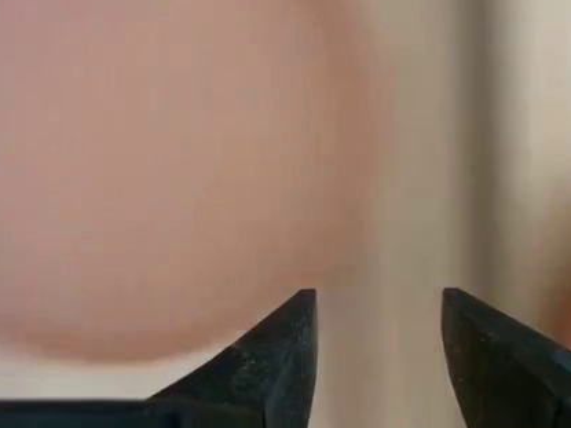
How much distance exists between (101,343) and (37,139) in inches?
3.16

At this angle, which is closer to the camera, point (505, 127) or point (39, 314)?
point (39, 314)

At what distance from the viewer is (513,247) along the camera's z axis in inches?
8.38

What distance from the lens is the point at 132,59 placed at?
0.603 feet

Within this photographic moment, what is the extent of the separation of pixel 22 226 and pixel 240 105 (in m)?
0.093

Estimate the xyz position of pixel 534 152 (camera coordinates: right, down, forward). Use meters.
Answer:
(0.103, -0.026, 0.173)

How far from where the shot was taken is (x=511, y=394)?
67 millimetres

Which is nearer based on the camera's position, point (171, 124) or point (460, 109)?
point (171, 124)

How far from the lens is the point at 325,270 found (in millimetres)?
196

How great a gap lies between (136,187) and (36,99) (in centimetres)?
4.7

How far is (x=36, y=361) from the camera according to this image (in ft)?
0.585

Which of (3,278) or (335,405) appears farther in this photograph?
(335,405)

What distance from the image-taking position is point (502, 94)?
0.211 meters

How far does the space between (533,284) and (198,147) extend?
149 millimetres

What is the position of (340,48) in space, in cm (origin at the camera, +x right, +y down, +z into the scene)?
(2.5, -7.3, 19.7)

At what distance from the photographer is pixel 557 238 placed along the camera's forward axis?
17.4 centimetres

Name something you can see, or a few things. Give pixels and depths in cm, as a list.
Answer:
- tan plate (112, 157): 18.2 cm

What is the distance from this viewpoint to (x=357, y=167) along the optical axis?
0.652 ft
